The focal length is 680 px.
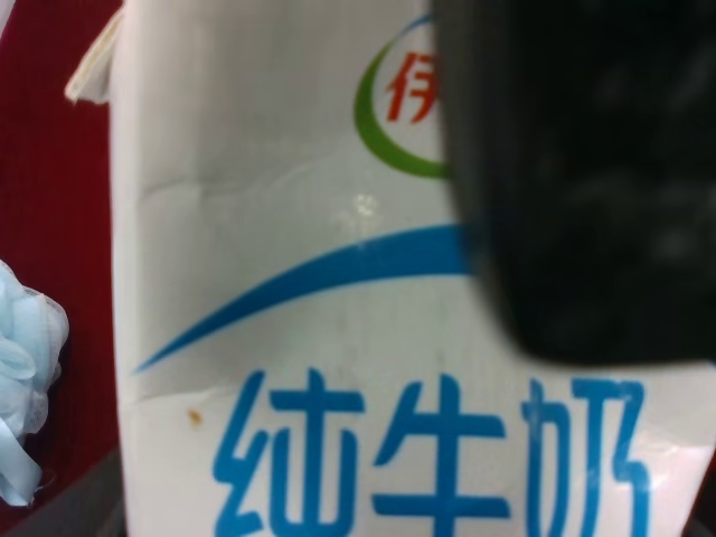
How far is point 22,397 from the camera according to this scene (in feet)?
1.201

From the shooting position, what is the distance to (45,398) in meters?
0.385

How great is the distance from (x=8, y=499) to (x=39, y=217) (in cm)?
17.1

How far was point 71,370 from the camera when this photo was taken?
0.407 metres

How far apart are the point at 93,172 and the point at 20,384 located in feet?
0.462

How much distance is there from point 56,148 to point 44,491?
213mm

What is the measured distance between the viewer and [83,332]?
41.0cm

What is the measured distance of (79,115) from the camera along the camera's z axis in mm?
447

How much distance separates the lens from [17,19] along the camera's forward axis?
0.480m

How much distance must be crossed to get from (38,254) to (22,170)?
6.1cm

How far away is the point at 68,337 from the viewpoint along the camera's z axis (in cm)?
41.2

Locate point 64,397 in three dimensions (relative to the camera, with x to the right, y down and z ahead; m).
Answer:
(-0.174, 0.075, 0.404)

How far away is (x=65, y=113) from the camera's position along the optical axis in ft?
1.478

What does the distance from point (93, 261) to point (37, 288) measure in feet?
0.135

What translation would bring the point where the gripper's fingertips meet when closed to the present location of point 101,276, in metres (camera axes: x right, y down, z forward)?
(-0.161, -0.024, 0.295)

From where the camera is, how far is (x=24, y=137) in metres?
0.456

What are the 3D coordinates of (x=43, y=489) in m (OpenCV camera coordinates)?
(-0.183, 0.126, 0.395)

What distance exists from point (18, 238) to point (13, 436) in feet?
0.454

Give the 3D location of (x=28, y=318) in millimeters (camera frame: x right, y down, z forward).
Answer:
(-181, 26, 374)
